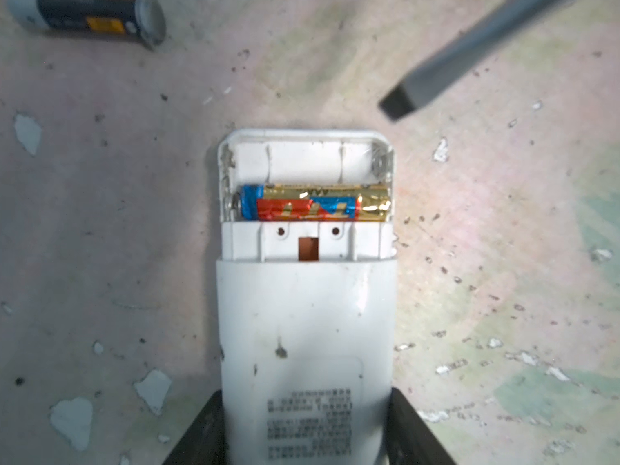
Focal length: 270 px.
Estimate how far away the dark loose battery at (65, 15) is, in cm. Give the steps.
True size ≈ 4.6 cm
Edge pixels: (8, 11), (165, 23)
Apparent size = √((165 - 8)² + (23 - 11)²) = 157 px
Distance from the camera = focal length · true size / apparent size = 270 · 4.6 / 157 = 7.9 cm
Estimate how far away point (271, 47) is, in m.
0.087
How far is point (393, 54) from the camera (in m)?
0.086
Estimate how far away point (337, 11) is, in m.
0.085
